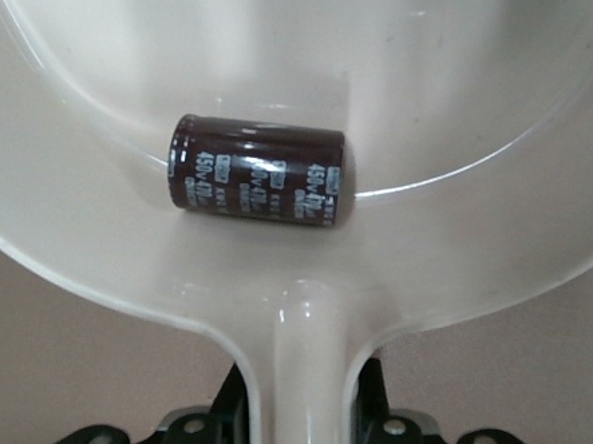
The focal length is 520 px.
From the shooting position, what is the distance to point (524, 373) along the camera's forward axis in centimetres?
20.5

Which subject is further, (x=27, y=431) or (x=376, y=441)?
(x=27, y=431)

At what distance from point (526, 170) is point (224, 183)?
9.6cm

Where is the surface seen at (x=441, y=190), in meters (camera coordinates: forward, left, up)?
(0.172, -0.049, 0.011)

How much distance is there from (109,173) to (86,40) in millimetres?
45

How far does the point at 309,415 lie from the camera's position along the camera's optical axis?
133 mm

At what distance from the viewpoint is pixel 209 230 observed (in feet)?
0.564

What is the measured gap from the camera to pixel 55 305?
22.1 centimetres

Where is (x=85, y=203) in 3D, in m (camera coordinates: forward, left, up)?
(0.162, 0.064, 0.006)

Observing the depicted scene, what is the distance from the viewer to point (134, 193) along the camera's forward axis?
0.175m

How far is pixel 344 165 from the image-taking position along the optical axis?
0.569ft

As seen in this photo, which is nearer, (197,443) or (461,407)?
(197,443)

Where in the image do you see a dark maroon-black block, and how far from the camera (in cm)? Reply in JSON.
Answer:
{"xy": [259, 171], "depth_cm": 16.7}

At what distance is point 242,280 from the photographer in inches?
6.23

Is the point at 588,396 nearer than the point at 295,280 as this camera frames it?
No

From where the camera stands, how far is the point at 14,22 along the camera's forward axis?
0.565ft

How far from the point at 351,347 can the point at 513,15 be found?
0.114 metres

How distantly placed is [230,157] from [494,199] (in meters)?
0.085
